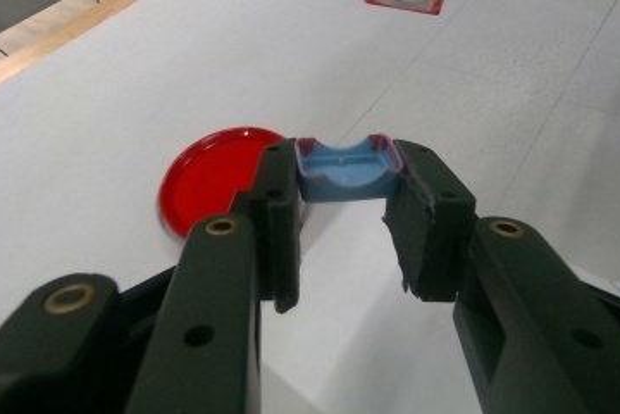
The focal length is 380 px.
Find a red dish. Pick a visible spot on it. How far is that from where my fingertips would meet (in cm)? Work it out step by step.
Where the fingertips would meet: at (335, 190), depth ≈ 10.8 cm
Red dish: at (210, 171), depth ≈ 20.2 cm
Ahead = object depth - fingertip depth = 20.2 - 10.8 = 9.4 cm
Right of the fingertips ≈ -6.3 cm
Down from the fingertips ≈ -1.5 cm
Total distance = √(ahead² + right² + down²) = √(9.4² + (-6.3)² + (-1.5)²) = 11.4 cm
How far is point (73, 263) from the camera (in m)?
0.195
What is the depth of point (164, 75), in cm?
28.8
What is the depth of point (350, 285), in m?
0.167
